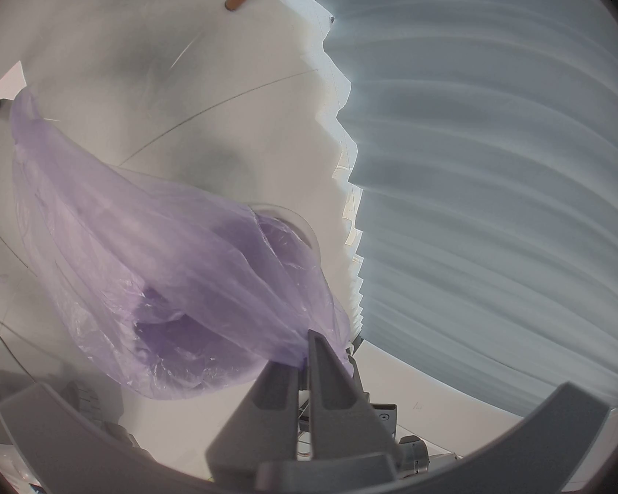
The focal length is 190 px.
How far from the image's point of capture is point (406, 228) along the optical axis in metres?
0.63

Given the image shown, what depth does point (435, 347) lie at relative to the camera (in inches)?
41.46

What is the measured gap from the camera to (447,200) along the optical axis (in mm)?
441

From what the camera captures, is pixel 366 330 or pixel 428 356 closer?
pixel 428 356

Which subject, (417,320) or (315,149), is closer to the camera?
(315,149)

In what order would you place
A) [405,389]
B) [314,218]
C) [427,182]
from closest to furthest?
[427,182] < [314,218] < [405,389]

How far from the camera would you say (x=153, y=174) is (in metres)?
0.24

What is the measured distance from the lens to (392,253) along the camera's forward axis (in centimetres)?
77.1

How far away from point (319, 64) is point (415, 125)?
0.964ft

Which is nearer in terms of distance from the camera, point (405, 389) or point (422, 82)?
point (422, 82)

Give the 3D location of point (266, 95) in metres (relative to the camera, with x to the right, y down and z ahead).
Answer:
(-0.085, -0.312, 0.318)

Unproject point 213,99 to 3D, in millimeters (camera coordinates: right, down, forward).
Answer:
(-163, -253, 249)

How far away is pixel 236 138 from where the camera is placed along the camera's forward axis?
1.043 feet

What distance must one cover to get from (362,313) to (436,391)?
4.018 feet

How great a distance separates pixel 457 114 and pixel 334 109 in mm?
331

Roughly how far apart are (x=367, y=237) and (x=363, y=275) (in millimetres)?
300

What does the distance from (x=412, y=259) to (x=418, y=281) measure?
11.8 cm

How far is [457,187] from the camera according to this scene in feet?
1.39

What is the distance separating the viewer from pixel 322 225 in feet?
2.15

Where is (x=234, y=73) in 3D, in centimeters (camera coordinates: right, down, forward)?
(-13.2, -31.3, 25.0)

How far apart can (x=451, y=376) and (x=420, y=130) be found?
1.84 m

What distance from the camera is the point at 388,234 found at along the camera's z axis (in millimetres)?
684

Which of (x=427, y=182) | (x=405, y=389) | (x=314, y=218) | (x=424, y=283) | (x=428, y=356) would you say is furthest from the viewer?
(x=405, y=389)
